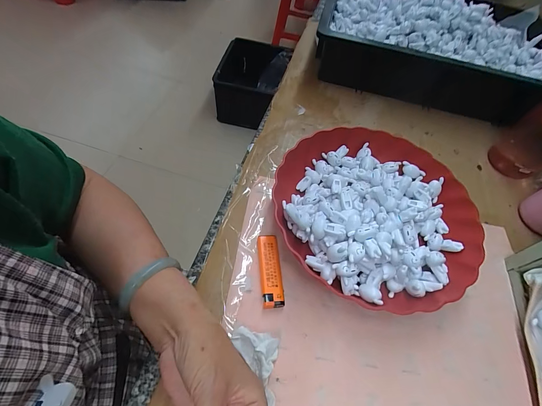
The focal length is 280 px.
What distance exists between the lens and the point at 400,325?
30.7cm

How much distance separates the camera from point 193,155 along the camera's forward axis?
1351mm

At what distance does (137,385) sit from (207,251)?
0.141 meters

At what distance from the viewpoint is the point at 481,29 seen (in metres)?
0.554

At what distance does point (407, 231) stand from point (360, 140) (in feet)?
0.485

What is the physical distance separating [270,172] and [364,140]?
0.473 feet

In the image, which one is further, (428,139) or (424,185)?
(428,139)

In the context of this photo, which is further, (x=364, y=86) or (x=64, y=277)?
(x=364, y=86)

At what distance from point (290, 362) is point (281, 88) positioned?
0.446 metres

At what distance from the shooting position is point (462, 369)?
29.1 cm

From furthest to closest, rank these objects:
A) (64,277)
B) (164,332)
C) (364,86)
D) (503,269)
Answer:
1. (364,86)
2. (503,269)
3. (164,332)
4. (64,277)

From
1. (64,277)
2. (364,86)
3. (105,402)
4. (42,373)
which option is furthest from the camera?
(364,86)

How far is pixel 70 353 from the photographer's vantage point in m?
0.200

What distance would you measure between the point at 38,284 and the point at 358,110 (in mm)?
496

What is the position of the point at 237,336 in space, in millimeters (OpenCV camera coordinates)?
(-33, 130, 274)

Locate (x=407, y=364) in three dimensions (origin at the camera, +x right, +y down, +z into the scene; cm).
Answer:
(13.9, 16.5, 28.7)

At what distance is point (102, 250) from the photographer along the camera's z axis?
0.280 metres

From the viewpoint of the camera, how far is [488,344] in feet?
1.003

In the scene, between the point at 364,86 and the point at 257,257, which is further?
the point at 364,86

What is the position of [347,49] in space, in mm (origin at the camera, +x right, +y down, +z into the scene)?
(134, -271, 498)

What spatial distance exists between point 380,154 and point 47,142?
0.407 metres

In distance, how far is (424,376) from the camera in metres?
0.284

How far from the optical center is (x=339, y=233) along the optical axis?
30.4 cm
